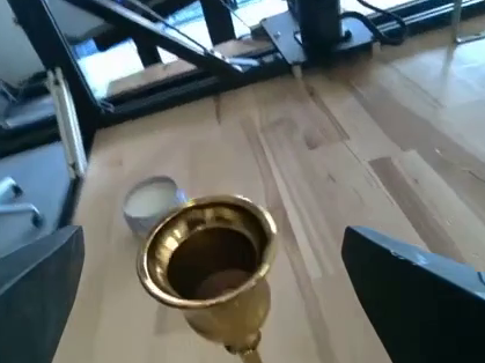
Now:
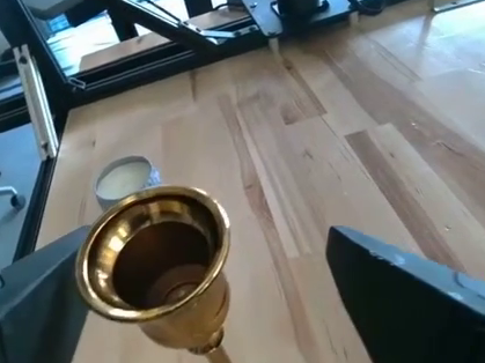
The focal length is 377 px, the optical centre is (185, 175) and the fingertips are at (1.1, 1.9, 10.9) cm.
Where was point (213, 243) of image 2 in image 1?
[259, 248]
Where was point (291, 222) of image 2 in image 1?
[314, 244]
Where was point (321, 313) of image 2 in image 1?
[344, 333]
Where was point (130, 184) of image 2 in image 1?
[156, 202]
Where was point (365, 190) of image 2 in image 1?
[389, 215]
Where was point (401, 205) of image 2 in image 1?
[425, 230]
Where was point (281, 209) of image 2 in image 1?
[305, 231]
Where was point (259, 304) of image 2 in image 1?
[282, 322]
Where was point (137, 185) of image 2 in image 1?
[163, 203]
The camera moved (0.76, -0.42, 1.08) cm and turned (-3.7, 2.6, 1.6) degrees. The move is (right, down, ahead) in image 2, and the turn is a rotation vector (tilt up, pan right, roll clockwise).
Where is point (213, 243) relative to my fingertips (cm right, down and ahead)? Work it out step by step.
Match in image 1: (259, 248)
Lens distortion: small
Corrected for the turn = (259, 248) rotated by (3.7, -2.6, -1.6) degrees = (242, 221)
Shift in x = 242 − 213 = 29 px
Pixels from centre = 242 − 185 = 57 px
Depth = (focal length × move right − pixels from centre × move ahead) / shift = (377 × 0.76 − 57 × 1.08) / 29 = (286.52 − 61.56) / 29 = 224.96 / 29 = 7.8 cm
Right of the camera = (x − centre x) × depth / focal length = (213 − 185) × 7.8 / 377 = 0.6 cm
Down from the camera = (y − centre y) × depth / focal length = (243 − 175) × 7.8 / 377 = 1.4 cm
From the fingertips = (right, down, depth) − fingertips = (0.6, 1.4, 7.8) − (1.1, 1.9, 10.9) = (-0.5, -0.5, -3.1) cm
Between the fingers? maybe
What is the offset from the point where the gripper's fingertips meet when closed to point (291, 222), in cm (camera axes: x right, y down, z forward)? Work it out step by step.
Match in image 1: (314, 244)
Lens distortion: small
Corrected for the turn = (314, 244) rotated by (3.7, -2.6, -1.6) degrees = (296, 215)
Shift in y = 215 − 222 = -7 px, too small to triangulate
Depth by eye ≈ 30.5 cm
Right of the camera = (x − centre x) × depth / focal length = (291 − 185) × 30.5 / 377 = 8.6 cm
Down from the camera = (y − centre y) × depth / focal length = (222 − 175) × 30.5 / 377 = 3.8 cm
From the fingertips = (right, down, depth) − fingertips = (8.6, 3.8, 30.5) − (1.1, 1.9, 10.9) = (7.5, 1.9, 19.6) cm
Between the fingers? no
